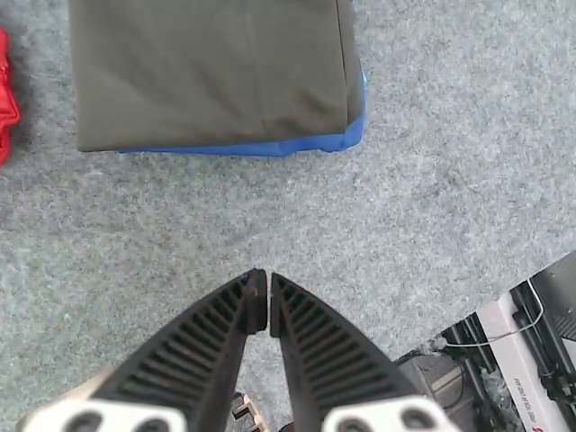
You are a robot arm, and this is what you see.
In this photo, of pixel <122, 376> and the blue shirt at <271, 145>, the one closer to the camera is pixel <122, 376>.
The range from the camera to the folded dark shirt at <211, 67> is 211 mm.
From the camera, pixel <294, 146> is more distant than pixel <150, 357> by 156 mm.
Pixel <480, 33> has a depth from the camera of 312 mm.
